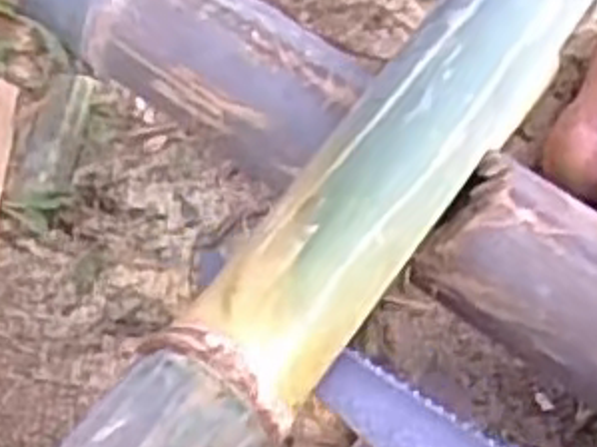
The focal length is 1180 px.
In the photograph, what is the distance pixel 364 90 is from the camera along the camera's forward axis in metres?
0.70

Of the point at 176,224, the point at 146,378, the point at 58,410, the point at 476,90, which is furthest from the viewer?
the point at 176,224

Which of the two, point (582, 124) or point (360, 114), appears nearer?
point (360, 114)

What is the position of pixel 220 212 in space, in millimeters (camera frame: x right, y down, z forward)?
(-55, -8, 829)

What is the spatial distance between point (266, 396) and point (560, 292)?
0.19m

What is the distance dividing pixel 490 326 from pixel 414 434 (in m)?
0.09

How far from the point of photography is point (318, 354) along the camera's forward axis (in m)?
0.59

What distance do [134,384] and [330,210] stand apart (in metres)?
0.14

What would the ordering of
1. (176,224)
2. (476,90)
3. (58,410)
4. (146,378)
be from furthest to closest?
(176,224) → (58,410) → (476,90) → (146,378)

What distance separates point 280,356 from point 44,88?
0.41 m

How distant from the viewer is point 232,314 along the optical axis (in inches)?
22.48

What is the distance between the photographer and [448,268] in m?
0.69

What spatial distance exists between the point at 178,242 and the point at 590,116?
1.030 ft

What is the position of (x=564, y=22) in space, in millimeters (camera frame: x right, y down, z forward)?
(167, -126, 742)

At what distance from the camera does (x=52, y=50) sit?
93.5 centimetres

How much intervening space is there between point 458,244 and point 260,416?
185 millimetres

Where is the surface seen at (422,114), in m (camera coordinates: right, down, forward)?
(0.068, -0.060, 0.646)

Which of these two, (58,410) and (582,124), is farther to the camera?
(582,124)

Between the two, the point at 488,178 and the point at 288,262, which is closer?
the point at 288,262

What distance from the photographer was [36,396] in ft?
2.41

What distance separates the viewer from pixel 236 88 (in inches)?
28.13

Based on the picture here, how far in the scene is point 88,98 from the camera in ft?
2.94

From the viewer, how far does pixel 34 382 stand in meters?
0.74
